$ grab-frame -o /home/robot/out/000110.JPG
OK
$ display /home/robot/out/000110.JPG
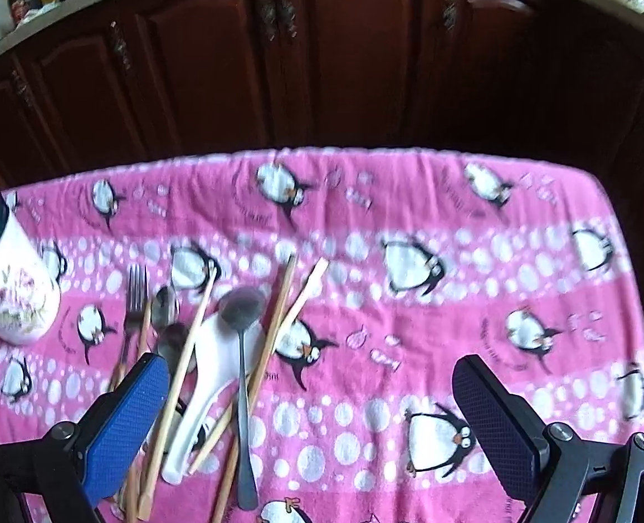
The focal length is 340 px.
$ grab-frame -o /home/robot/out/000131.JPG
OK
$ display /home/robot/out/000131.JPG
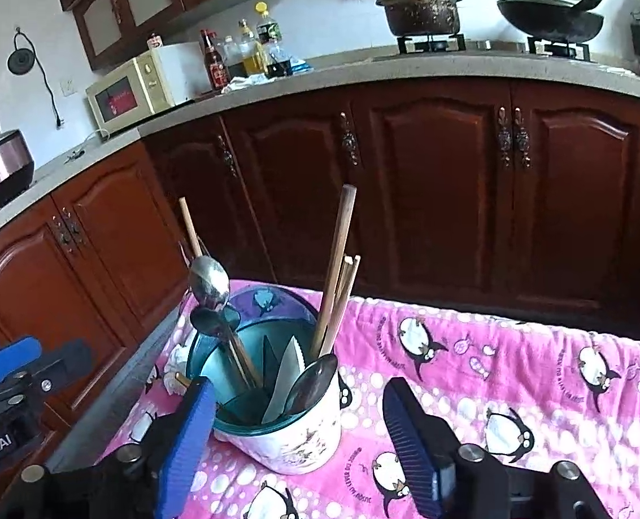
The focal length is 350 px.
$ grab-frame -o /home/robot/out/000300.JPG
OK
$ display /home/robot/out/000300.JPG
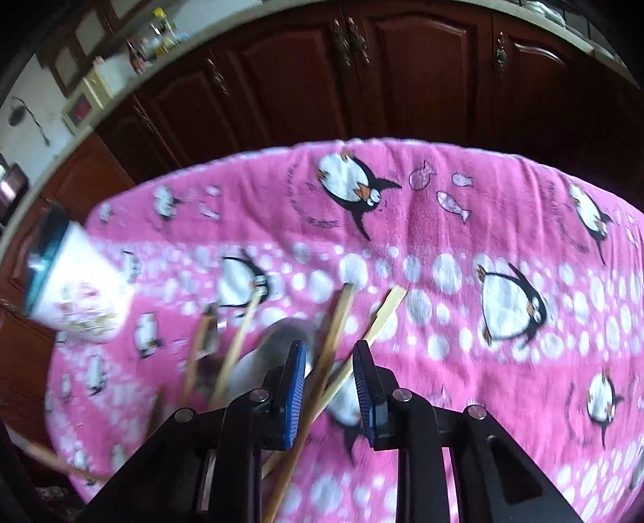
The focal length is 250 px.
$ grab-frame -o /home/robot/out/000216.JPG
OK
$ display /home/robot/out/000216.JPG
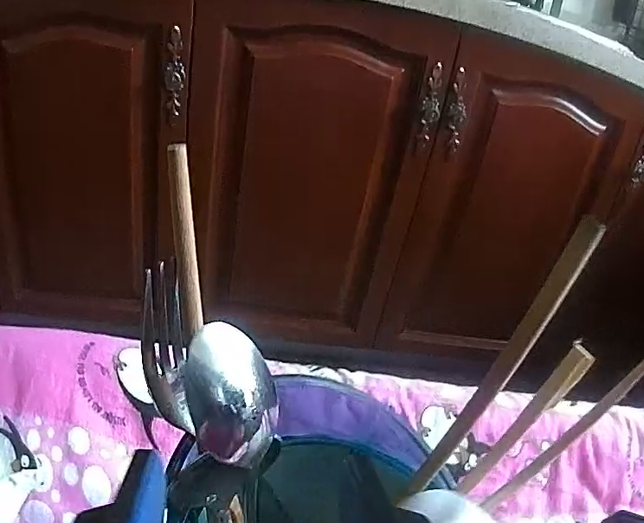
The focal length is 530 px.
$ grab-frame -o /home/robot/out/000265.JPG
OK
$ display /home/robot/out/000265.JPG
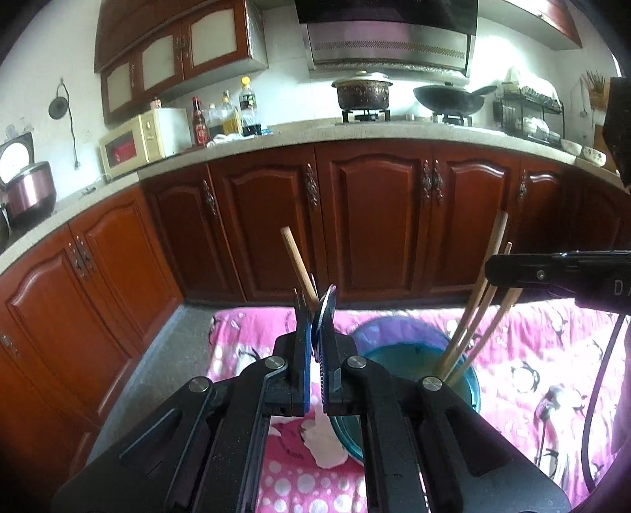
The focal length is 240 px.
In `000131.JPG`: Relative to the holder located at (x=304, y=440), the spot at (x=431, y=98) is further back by 0.504 m.
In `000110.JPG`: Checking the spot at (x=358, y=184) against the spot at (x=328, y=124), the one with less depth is the spot at (x=358, y=184).
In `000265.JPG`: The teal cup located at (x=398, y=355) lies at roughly 0.195 m from the camera.
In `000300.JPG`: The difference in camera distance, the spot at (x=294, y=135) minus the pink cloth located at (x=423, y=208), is 0.600 m.
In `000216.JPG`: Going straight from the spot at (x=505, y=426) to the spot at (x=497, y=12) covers 0.658 m.
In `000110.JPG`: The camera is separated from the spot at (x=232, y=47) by 0.726 m.
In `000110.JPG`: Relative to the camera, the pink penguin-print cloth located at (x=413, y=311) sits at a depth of 0.266 m.
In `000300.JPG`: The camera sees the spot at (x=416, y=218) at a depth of 0.147 m.
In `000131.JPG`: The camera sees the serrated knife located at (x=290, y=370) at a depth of 0.228 m.
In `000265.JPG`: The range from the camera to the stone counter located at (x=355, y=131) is 0.685 m.
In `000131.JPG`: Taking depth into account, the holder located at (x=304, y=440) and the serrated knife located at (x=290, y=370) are 0.062 m apart.
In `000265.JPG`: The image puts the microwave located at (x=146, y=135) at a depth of 0.921 m.
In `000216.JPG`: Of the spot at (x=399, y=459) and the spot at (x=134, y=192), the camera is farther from the spot at (x=134, y=192).
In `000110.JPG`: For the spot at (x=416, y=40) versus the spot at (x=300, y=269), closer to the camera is the spot at (x=300, y=269).
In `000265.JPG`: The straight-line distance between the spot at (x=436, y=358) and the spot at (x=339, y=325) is 0.147 m.
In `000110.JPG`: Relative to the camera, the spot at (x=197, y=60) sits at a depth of 0.742 m.
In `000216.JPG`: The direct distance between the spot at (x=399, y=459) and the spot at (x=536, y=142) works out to 0.810 m.
